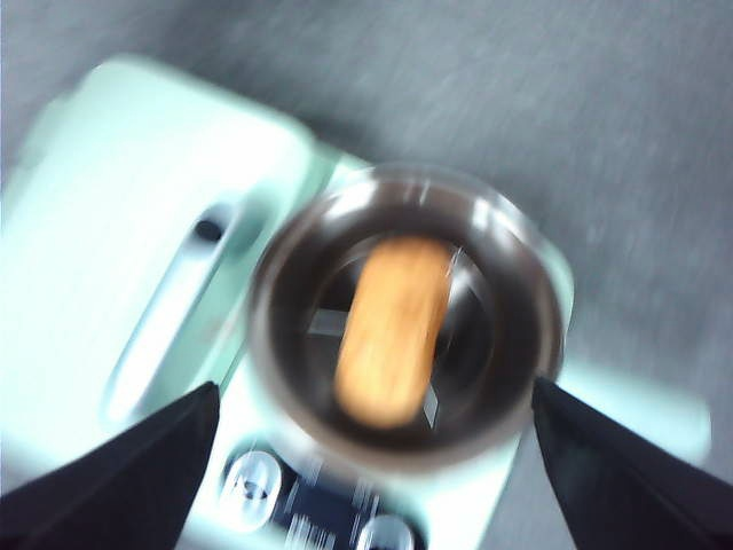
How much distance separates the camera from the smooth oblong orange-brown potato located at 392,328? It's about 24.5 centimeters away.
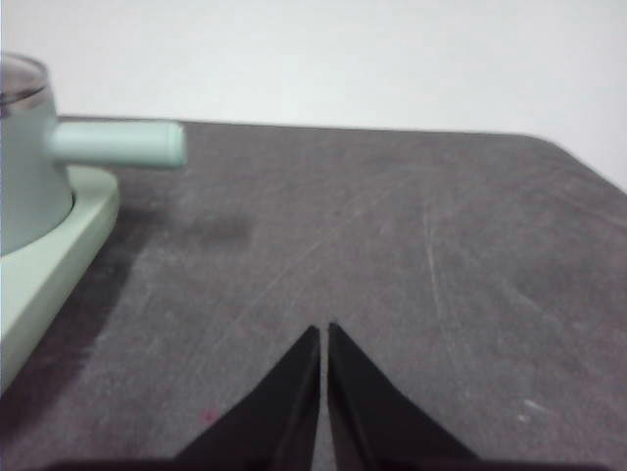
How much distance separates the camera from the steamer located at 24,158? It's about 26.3 centimeters away.
